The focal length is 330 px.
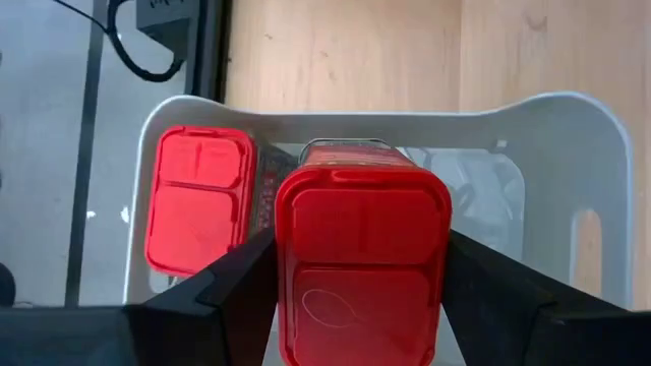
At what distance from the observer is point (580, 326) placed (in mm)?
50

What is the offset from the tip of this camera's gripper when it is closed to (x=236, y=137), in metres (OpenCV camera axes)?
(-0.049, -0.039, 0.029)

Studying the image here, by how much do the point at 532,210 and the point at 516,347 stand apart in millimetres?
141

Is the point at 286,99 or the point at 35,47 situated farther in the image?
the point at 35,47

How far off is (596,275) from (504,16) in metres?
0.153

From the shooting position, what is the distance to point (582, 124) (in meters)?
0.113

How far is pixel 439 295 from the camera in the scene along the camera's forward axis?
0.088 meters

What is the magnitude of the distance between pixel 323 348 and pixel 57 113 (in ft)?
6.147

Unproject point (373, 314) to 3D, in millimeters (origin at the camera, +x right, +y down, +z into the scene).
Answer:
(12, 35, 88)

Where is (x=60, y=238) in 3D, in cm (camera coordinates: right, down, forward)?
(-116.1, 22.8, 141.3)

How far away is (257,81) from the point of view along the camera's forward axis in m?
0.228

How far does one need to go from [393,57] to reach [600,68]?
113 millimetres

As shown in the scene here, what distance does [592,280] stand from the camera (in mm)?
173

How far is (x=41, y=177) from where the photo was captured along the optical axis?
4.849 feet

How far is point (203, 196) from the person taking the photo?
0.136m

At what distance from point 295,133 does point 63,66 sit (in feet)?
5.914

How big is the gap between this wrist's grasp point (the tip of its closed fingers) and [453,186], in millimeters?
106

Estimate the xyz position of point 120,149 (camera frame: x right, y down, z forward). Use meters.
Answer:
(-0.857, -0.149, 1.350)

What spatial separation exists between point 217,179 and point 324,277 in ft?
0.235

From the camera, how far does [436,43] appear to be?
0.201m

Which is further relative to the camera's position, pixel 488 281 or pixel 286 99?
pixel 286 99

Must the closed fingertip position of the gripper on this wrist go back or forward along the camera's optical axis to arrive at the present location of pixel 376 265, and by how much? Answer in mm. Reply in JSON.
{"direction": "back", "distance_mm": 24}

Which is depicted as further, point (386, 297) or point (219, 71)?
point (219, 71)

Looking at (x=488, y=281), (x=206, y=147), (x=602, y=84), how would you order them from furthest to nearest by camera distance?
(x=602, y=84) > (x=206, y=147) > (x=488, y=281)

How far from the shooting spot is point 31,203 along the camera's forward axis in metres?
1.486

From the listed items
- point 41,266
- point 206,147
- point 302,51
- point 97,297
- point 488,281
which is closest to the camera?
point 488,281

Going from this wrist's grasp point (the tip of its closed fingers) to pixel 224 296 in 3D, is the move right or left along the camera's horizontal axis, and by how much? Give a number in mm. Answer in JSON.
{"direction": "left", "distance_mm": 29}
